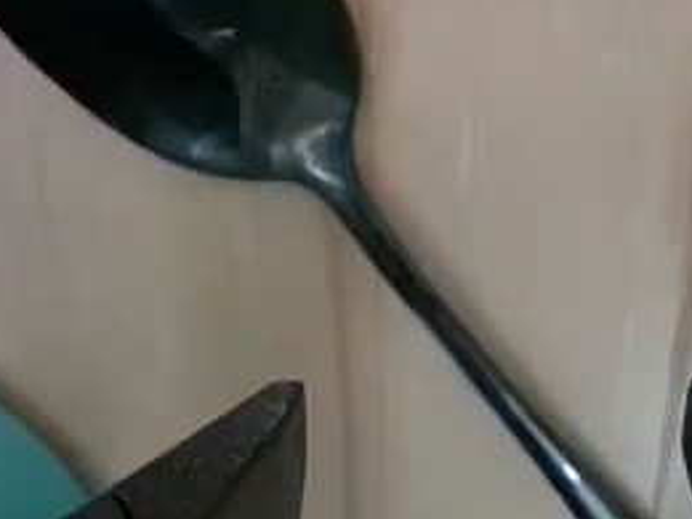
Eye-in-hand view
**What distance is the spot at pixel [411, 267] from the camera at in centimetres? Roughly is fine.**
14 centimetres

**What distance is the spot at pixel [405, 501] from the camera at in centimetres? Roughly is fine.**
16 centimetres

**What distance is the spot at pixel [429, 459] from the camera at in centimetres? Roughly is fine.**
15 centimetres

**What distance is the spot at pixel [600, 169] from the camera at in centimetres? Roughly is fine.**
12 centimetres

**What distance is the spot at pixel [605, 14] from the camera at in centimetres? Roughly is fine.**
11 centimetres

